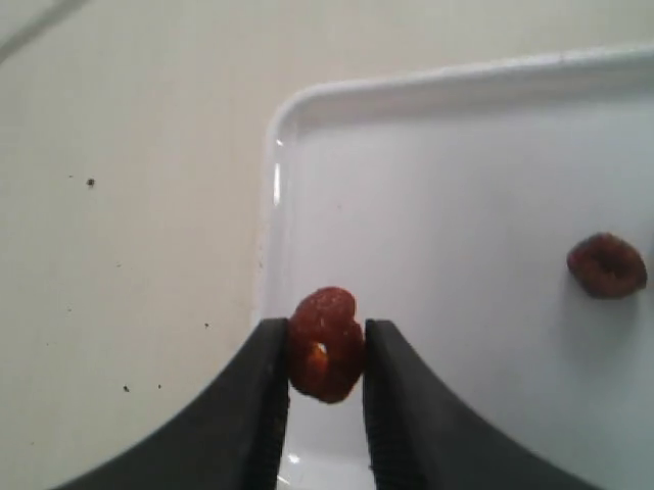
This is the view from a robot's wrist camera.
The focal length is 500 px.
**Question:** How far are the surface at 187,87 and the surface at 173,253 from each other?
[A] 21.2cm
[B] 10.3cm
[C] 5.0cm
**Answer:** [B] 10.3cm

**Question:** Checking: how far is the surface at 55,323 from my camera right now?
[A] 28.4cm
[B] 51.1cm
**Answer:** [A] 28.4cm

**Question:** Estimate depth: the surface at 187,87.
[A] 6.4cm
[B] 66.5cm
[C] 30.4cm
[D] 13.9cm
**Answer:** [C] 30.4cm

**Question:** How far away from the viewer does the surface at 368,126 sit?
[A] 26.1cm
[B] 14.4cm
**Answer:** [A] 26.1cm

**Question:** How far away from the viewer does the surface at 173,253 sit?
[A] 16.7cm
[B] 45.5cm
[C] 27.5cm
**Answer:** [C] 27.5cm

**Question:** Is the separation between the surface at 292,274 and the camera under 30cm?
[A] No
[B] Yes
**Answer:** [B] Yes

**Question:** What distance is the surface at 589,40 from the camera at?
[A] 24.2cm
[B] 12.9cm
[C] 45.1cm
[D] 6.9cm
**Answer:** [A] 24.2cm

